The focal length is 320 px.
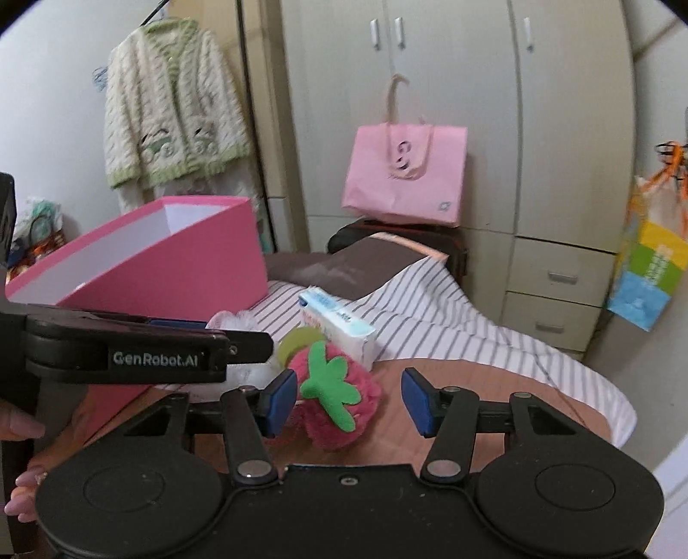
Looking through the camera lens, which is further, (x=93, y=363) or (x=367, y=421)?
(x=367, y=421)

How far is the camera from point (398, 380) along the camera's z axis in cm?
23.4

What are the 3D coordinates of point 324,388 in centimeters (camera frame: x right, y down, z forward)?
(-1.4, 4.8, 17.9)

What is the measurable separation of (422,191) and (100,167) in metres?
1.522

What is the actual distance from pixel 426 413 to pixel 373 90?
0.951 metres

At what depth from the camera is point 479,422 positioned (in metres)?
0.083

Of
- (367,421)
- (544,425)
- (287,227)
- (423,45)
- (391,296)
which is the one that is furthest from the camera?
(287,227)

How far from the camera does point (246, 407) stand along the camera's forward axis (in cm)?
8.7

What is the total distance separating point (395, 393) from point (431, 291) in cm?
21.5

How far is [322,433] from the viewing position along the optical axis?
0.575ft

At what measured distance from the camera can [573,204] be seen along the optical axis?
27.99 inches

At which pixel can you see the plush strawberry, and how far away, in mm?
(333, 402), 175 mm

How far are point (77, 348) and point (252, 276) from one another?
254 mm

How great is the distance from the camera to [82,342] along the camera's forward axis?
7.8cm

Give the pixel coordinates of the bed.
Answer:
(452,327)

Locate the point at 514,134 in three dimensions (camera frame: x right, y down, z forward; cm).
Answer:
(44.7, -45.7, 69.0)

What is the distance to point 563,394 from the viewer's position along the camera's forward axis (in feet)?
0.656

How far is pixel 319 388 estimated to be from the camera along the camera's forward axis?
0.179 metres

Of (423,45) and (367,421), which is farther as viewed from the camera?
(423,45)
